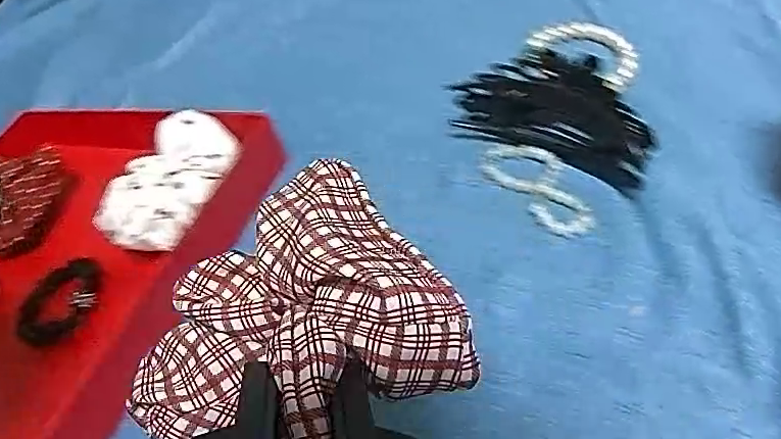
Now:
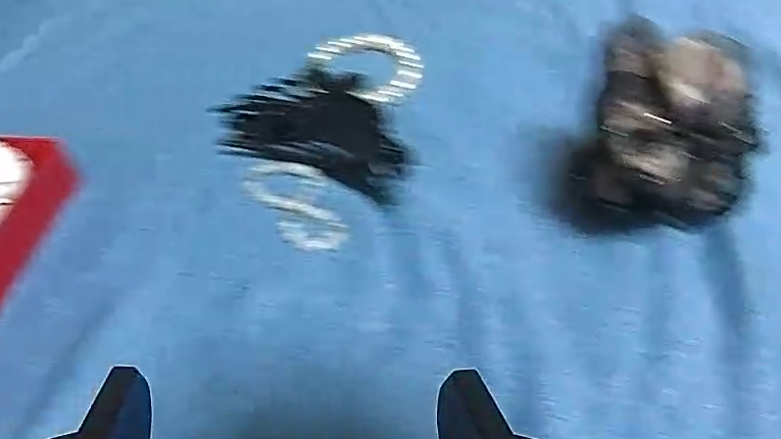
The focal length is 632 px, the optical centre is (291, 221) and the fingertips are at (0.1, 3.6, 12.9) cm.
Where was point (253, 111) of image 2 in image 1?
[490, 91]
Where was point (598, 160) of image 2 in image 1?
out of view
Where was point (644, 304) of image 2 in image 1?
out of view
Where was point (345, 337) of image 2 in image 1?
[607, 321]
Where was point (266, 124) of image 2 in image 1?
[504, 104]
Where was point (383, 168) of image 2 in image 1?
[632, 153]
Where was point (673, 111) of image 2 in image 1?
out of view
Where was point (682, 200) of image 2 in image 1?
out of view
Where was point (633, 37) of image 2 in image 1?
out of view
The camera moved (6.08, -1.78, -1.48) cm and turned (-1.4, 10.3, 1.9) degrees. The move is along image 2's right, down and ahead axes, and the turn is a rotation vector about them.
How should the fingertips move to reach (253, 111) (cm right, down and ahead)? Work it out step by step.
In image 1: (490, 91)
Lens distortion: too large to triangulate
Depth ≈ 32.2 cm
Right of the camera = (x − centre x) × depth ÷ focal length = (253 − 291) × 32.2 ÷ 632 = -1.9 cm
Down from the camera = (y − centre y) × depth ÷ focal length = (111 − 221) × 32.2 ÷ 632 = -5.6 cm
Offset = (right, down, depth) − fingertips = (-1.9, -5.6, 32.2) − (0.1, 3.6, 12.9) = (-2.0, -9.2, 19.3) cm
Would the fingertips close on that exact spot? no
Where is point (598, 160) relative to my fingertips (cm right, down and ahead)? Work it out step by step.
In image 1: out of view, so can't triangulate
Depth ≈ 22.7 cm
Right of the camera ≈ 12.1 cm
Down from the camera ≈ -2.4 cm
Offset = (right, down, depth) − fingertips = (12.1, -2.4, 22.7) − (0.1, 3.6, 12.9) = (12.0, -6.0, 9.8) cm
Would the fingertips close on that exact spot? no
